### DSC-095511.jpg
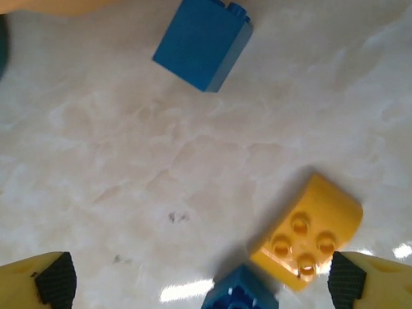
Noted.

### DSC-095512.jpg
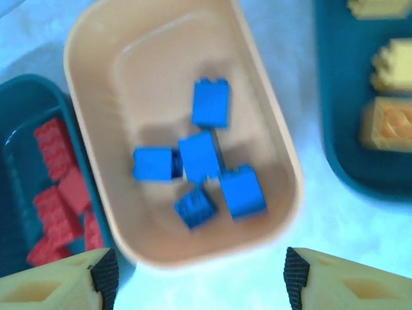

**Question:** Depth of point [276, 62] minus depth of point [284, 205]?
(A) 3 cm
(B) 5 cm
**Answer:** B

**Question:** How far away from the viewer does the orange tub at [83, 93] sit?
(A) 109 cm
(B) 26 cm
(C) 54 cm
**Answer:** B

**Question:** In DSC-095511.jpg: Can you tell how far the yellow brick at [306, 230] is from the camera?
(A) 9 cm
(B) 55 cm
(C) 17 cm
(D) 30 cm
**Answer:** C

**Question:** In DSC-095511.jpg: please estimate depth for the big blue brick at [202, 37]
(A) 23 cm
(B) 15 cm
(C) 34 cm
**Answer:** B

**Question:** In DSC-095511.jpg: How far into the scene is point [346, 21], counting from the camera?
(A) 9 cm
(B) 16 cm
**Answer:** B

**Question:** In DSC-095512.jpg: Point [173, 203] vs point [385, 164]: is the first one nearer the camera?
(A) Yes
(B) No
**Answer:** B

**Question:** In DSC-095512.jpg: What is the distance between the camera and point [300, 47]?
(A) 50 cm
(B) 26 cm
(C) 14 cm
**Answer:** B

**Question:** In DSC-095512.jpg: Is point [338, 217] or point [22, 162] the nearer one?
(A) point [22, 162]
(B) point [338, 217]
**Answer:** B

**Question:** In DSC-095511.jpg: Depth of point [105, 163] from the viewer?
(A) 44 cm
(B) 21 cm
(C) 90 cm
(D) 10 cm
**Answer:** B

